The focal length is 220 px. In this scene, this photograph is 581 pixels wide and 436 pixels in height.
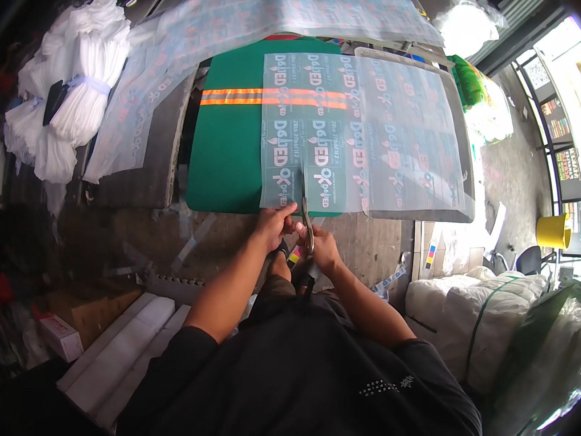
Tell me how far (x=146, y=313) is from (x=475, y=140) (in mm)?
2856

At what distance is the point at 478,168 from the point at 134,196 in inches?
98.73

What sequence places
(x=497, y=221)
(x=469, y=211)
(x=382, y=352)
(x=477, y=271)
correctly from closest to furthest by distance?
(x=382, y=352), (x=469, y=211), (x=477, y=271), (x=497, y=221)

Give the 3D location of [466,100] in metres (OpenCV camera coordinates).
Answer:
(0.981, -0.652, 0.821)

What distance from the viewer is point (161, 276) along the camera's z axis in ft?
4.350

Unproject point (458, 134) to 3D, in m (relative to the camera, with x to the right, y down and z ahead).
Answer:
(0.543, -0.266, 0.532)

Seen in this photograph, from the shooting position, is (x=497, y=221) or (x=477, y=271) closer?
(x=477, y=271)

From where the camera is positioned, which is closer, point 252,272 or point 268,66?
point 252,272

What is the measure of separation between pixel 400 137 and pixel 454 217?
0.949 feet

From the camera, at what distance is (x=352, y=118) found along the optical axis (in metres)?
0.537

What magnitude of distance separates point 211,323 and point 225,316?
0.090 ft

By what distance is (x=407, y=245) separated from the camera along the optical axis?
1.329m

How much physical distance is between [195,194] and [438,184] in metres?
0.661

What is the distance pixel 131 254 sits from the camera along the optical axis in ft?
4.407

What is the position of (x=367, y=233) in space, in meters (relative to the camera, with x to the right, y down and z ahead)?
(0.481, 0.094, 1.335)

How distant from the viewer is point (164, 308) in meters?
1.231

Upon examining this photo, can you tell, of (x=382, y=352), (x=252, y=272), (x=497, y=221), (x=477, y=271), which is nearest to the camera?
(x=382, y=352)

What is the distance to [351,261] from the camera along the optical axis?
1.356 metres

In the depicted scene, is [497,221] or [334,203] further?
[497,221]

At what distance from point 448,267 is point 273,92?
5.441 ft

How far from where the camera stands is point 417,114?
1.747 feet

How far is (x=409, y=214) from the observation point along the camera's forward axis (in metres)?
0.531

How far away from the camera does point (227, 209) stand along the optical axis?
1.738 ft
